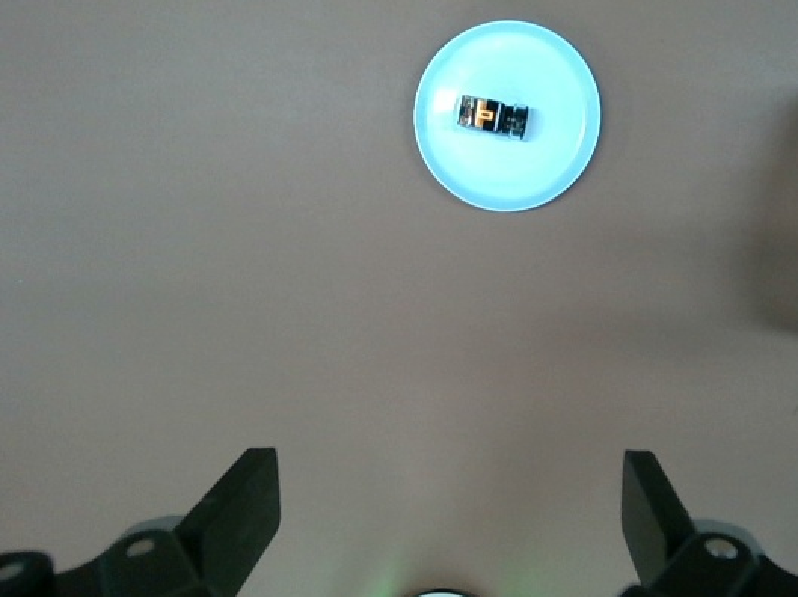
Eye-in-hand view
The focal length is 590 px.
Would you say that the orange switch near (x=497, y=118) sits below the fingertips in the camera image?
No
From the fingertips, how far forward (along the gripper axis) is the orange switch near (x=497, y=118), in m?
0.414m
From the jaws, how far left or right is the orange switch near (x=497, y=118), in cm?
Right: 1.9cm
